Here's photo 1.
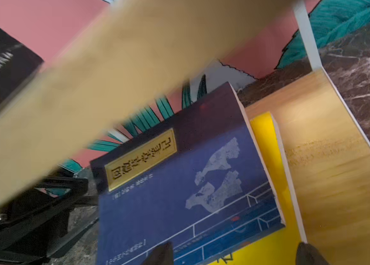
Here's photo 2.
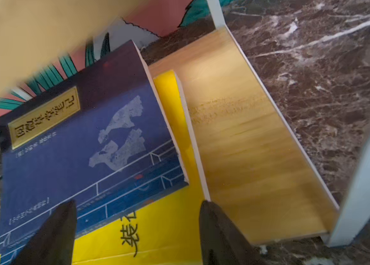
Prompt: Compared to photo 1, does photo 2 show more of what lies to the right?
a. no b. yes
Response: b

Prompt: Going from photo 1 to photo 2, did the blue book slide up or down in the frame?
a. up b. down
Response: a

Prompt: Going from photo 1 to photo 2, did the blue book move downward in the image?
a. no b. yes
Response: a

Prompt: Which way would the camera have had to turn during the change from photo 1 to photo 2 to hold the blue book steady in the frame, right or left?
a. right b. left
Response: b

